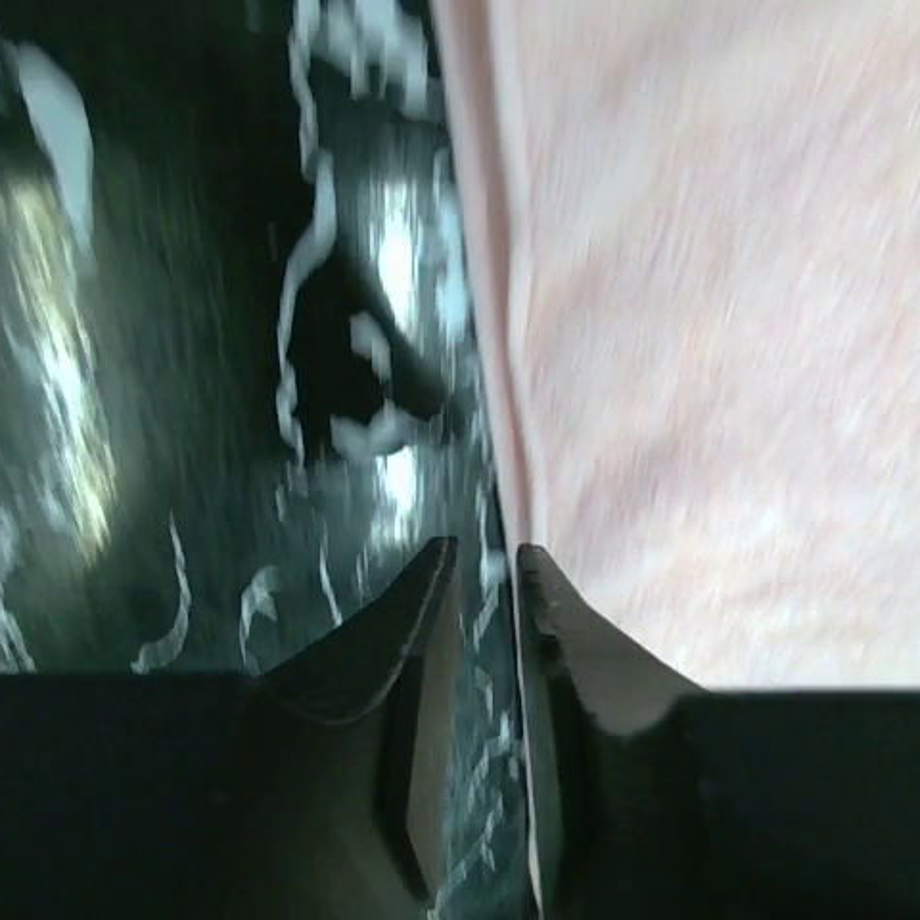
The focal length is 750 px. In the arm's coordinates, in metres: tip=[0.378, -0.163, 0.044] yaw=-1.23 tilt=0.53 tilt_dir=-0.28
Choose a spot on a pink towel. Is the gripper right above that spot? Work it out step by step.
Pink towel: at (790, 238)
Spot straight below the gripper: (444, 491)
Gap right in the picture: about 0.078 m
Gap up in the picture: about 0.057 m
Picture right, in the arm's axes = (cos(yaw), sin(yaw)) = (cos(-1.23), sin(-1.23)) = (0.334, -0.942)
Picture up, in the arm's axes = (-sin(yaw), cos(yaw)) = (0.942, 0.334)
Move = gap right * picture right + gap up * picture up = 0.078 * (0.334, -0.942) + 0.057 * (0.942, 0.334) = (0.080, -0.054) m
Goal = tip + move = (0.378, -0.163) + (0.080, -0.054) = (0.458, -0.217) m
Distance to move = sqrt(0.080^2 + (-0.054)^2) = 0.097 m
Lined up (within 0.02 m)? 0.097 >= 0.02, so no
